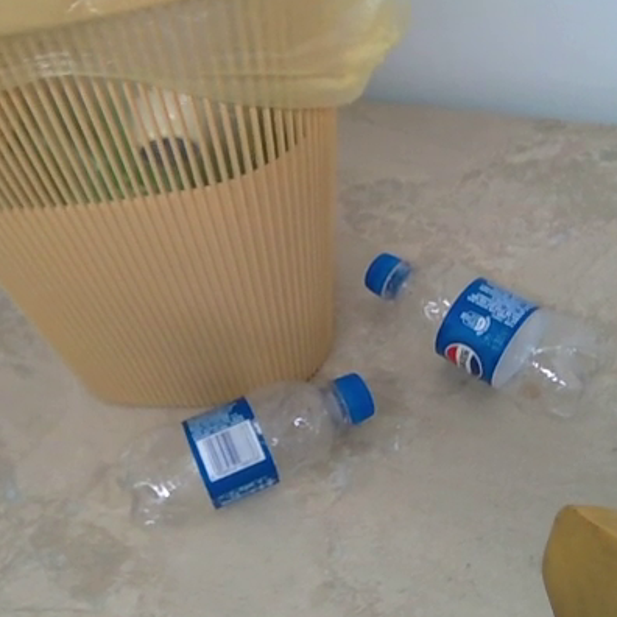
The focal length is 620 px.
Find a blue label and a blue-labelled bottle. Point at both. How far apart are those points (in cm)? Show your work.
Blue label: at (228, 444), depth ≈ 34.9 cm
Blue-labelled bottle: at (197, 465), depth ≈ 34.6 cm
Gap in the image plane ≈ 2.1 cm
Depth gap = 34.9 - 34.6 = 0.3 cm
Straight-line distance = sqrt(gap in the image plane^2 + depth gap^2) = sqrt(2.1^2 + 0.3^2) = 2.1 cm
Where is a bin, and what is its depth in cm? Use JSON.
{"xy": [114, 112], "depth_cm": 23.4}
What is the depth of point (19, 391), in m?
0.474
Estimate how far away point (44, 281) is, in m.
0.326
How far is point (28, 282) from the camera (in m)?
0.332
